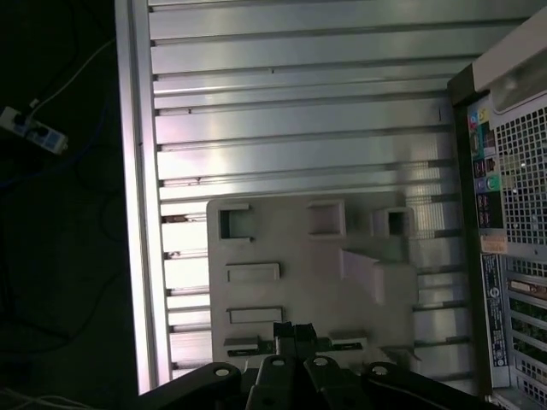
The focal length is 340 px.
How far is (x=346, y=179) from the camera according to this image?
37.3cm

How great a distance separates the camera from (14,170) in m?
1.17

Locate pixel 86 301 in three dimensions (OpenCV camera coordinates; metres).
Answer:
(-0.647, 0.319, 1.162)

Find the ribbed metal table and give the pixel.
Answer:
(300, 112)

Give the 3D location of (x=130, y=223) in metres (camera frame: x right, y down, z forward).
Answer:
(-0.155, 0.015, 0.365)

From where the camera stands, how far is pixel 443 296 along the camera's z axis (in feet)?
1.22

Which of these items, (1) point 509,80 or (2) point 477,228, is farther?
(2) point 477,228

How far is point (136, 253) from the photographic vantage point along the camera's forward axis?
36.3cm

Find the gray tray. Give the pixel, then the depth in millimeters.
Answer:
(300, 257), 361 millimeters

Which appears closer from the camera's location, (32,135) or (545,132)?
(545,132)

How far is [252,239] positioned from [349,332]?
144 mm

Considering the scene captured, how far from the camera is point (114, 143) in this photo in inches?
46.64

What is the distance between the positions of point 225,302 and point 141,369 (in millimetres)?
116

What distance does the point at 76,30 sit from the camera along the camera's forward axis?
1.21 meters

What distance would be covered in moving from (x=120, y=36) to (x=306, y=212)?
0.931 ft

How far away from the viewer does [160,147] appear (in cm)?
37.2

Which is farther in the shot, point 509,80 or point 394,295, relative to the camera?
point 509,80

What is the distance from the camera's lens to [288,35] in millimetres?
378

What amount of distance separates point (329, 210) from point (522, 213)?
0.568ft
